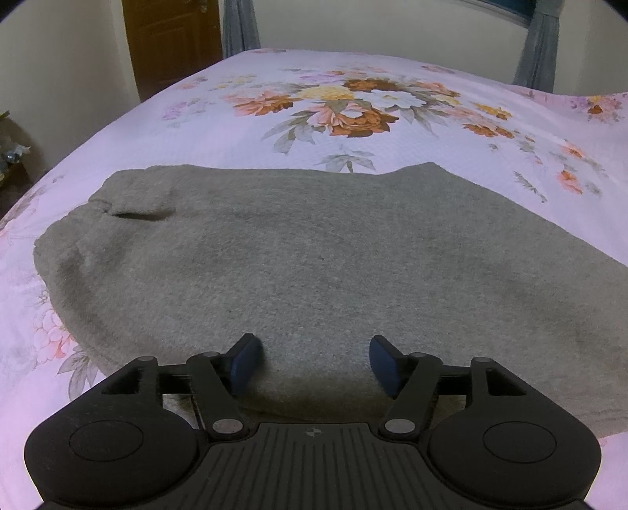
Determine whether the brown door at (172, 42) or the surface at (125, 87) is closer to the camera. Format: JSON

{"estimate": "brown door at (172, 42)"}

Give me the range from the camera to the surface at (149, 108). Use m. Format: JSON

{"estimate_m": 0.486}

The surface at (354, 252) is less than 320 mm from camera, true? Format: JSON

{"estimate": true}

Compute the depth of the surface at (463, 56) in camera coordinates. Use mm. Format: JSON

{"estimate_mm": 1259}

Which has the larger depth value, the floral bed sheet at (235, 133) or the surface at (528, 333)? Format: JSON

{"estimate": "floral bed sheet at (235, 133)"}

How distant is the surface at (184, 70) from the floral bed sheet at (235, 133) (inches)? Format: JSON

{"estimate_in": 77.3}

